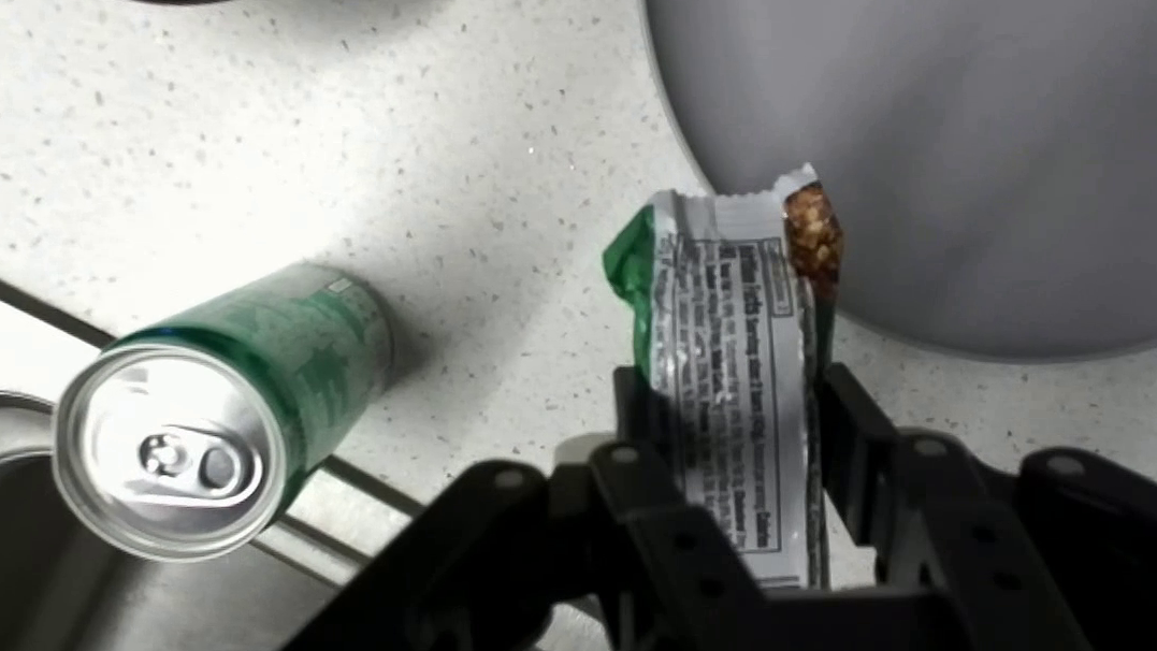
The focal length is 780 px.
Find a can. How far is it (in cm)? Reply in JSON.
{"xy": [314, 350], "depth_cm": 20.8}
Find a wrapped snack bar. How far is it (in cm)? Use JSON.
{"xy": [729, 309], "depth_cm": 15.6}
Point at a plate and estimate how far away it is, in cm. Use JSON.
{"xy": [970, 170], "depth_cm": 25.9}
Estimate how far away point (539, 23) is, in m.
0.254
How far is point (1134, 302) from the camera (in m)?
0.262
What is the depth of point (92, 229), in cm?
27.3
